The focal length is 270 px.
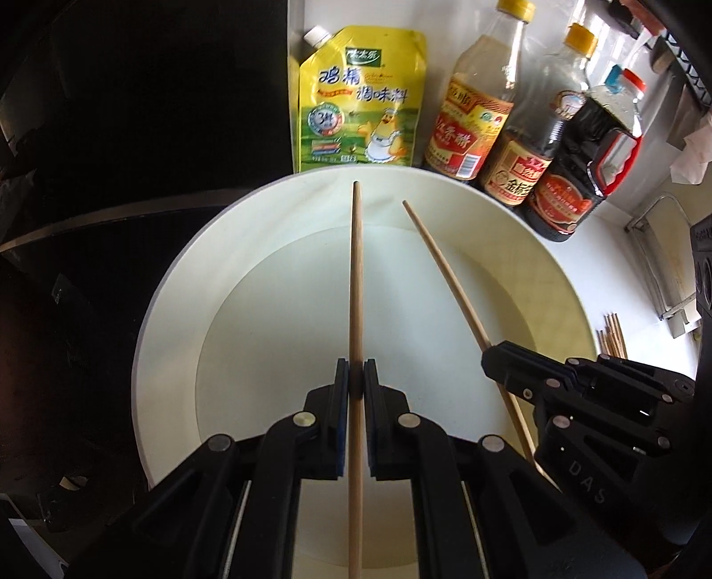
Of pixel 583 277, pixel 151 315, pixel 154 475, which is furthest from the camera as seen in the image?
pixel 583 277

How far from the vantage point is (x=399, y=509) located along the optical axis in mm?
134

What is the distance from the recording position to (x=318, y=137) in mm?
247

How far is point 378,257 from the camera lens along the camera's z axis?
8.33 inches

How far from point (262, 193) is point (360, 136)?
148mm

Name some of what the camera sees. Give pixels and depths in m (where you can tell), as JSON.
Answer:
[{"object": "wide white plate", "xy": [169, 339], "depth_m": 0.132}, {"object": "wooden chopstick", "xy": [356, 276], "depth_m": 0.149}, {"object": "yellow seasoning pouch", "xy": [361, 98], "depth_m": 0.221}, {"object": "black hob", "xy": [111, 178]}]

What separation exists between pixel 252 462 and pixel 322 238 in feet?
0.576

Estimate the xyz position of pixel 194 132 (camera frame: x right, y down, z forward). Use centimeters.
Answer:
(-14.5, -14.9, 18.1)

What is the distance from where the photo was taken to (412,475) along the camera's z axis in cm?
6.6

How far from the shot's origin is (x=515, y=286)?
0.203m

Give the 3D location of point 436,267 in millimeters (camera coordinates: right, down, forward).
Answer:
(66, -26, 215)

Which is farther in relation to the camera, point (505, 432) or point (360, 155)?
point (360, 155)

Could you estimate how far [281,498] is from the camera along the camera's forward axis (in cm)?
4.8

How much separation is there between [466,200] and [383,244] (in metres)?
0.076

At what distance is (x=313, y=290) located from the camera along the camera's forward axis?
0.195 metres

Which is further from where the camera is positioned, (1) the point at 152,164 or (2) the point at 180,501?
(1) the point at 152,164

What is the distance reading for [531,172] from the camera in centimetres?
22.4

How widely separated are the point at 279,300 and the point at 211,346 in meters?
0.059
